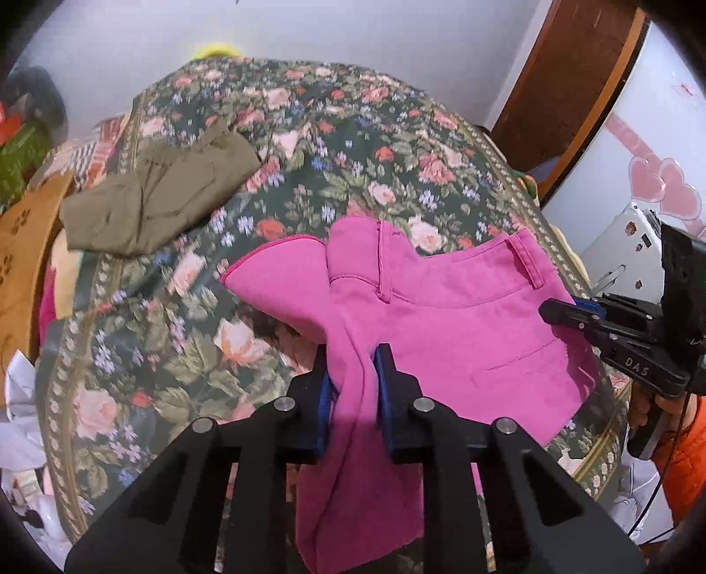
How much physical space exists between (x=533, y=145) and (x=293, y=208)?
7.198 feet

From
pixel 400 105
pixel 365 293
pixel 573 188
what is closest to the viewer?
pixel 365 293

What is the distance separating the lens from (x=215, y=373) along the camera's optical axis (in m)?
0.14

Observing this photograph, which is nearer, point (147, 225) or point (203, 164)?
point (147, 225)

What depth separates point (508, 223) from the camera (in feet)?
1.10

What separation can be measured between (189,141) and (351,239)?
0.44m

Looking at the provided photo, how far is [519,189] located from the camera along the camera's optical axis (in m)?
0.40

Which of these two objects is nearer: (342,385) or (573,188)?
(342,385)

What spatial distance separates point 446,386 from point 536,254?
0.459ft

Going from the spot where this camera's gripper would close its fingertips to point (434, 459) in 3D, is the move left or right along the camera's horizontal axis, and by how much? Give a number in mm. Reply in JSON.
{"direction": "right", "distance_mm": 20}

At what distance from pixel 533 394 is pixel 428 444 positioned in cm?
12.7

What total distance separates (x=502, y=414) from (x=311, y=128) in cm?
34.3

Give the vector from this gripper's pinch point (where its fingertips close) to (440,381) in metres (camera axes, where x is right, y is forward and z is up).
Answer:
(0.046, 0.002, -0.017)

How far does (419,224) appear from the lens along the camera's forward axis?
28.7 cm

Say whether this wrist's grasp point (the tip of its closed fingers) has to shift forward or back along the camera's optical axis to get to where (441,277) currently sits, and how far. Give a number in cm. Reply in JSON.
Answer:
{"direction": "forward", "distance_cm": 4.4}

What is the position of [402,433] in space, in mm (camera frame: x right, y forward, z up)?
(13, 68, -42)

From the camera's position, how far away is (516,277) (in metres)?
0.19

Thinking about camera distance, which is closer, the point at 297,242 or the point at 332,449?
the point at 332,449

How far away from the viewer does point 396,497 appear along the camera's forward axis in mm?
80

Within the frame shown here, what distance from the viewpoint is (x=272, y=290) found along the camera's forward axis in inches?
5.03

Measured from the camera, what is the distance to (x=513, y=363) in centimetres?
15.0

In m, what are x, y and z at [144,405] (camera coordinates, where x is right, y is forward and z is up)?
(-0.184, 0.166, -0.106)

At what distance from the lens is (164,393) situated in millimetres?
131

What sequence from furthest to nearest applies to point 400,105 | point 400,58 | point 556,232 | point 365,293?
point 400,58
point 400,105
point 556,232
point 365,293

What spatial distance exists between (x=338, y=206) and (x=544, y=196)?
1.41 metres

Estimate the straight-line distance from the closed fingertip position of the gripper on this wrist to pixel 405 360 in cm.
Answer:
2.7

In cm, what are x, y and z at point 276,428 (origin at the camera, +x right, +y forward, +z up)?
(-2.2, 6.6, -4.1)
